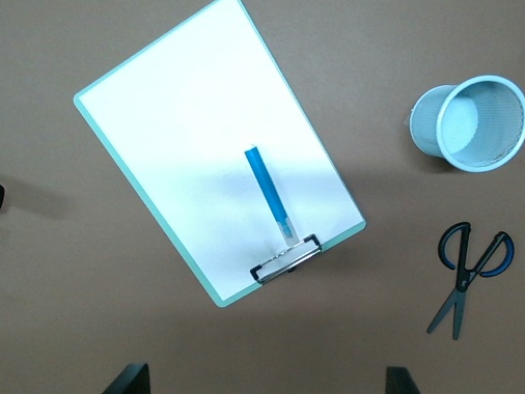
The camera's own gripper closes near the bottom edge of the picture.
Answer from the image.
range to the blue marker from gripper tips:
13.0 inches
TCP lateral offset to the clipboard seen at (204, 94):
Left 3.7 inches
lateral gap from the jaws to the cup:
Right 8.6 inches
